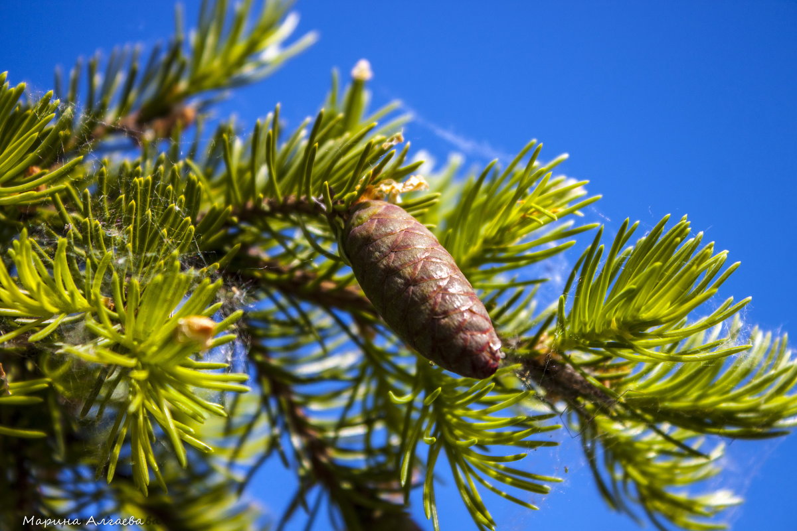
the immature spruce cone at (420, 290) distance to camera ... 7 in
